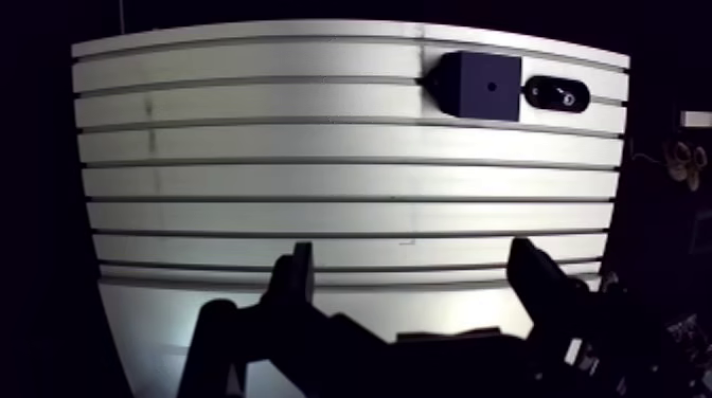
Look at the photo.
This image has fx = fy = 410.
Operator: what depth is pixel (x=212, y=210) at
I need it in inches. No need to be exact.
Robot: roughly 20 in
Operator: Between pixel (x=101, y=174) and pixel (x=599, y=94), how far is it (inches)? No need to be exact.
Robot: roughly 28 in
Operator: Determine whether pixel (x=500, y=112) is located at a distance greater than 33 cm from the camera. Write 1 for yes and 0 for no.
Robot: 1
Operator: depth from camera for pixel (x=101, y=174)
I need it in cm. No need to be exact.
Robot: roughly 50 cm
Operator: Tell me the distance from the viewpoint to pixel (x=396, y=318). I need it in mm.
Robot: roughly 568 mm
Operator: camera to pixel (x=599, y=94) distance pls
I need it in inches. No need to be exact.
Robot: roughly 19 in
